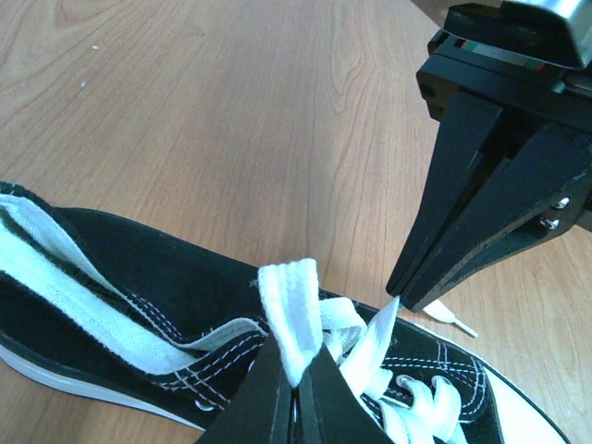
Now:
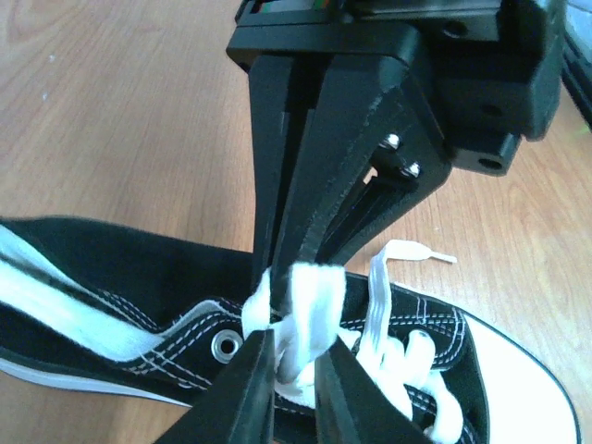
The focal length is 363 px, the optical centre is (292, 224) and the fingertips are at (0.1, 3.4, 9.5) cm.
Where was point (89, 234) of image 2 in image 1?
[119, 231]
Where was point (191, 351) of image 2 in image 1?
[225, 374]
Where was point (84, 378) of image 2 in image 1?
[96, 386]
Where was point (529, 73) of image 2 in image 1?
out of view
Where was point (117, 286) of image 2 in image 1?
[143, 289]
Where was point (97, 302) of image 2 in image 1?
[122, 303]
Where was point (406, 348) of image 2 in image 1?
[434, 395]
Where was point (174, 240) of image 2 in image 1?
[203, 249]
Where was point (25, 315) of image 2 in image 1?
[56, 310]
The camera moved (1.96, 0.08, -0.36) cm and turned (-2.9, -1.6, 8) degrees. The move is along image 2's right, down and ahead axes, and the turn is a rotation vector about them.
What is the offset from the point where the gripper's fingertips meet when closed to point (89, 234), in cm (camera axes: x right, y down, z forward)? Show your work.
In image 1: (119, 231)
Lens distortion: small
Corrected for the turn = (119, 231) rotated by (2.9, 1.6, -8) degrees = (133, 236)
Disparity in x = 133 - 89 = 44 px
Pixels from centre = 133 - 292 = -159 px
Depth = (focal length × move right - pixels from centre × move ahead) / disparity = (363 × 1.96 - (-159) × (-0.36)) / 44 = (711.48 - 57.24) / 44 = 654.24 / 44 = 14.9 cm
Right of the camera = (x - centre x) × depth / focal length = (89 - 292) × 14.9 / 363 = -8.3 cm
Down from the camera = (y - centre y) × depth / focal length = (234 - 224) × 14.9 / 363 = 0.4 cm
Offset = (right, down, depth) - fingertips = (-8.3, 0.4, 14.9) - (0.1, 3.4, 9.5) = (-8.4, -3.0, 5.4) cm
Between the fingers? no
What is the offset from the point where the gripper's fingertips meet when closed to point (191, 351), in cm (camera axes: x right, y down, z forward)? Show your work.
In image 1: (225, 374)
Lens distortion: small
Corrected for the turn = (225, 374) rotated by (2.9, 1.6, -8) degrees = (256, 359)
Disparity in x = 256 - 191 = 65 px
Pixels from centre = 256 - 292 = -36 px
Depth = (focal length × move right - pixels from centre × move ahead) / disparity = (363 × 1.96 - (-36) × (-0.36)) / 65 = (711.48 - 12.96) / 65 = 698.52 / 65 = 10.7 cm
Right of the camera = (x - centre x) × depth / focal length = (191 - 292) × 10.7 / 363 = -3.0 cm
Down from the camera = (y - centre y) × depth / focal length = (351 - 224) × 10.7 / 363 = 3.7 cm
Offset = (right, down, depth) - fingertips = (-3.0, 3.7, 10.7) - (0.1, 3.4, 9.5) = (-3.1, 0.3, 1.2) cm
Between the fingers? maybe
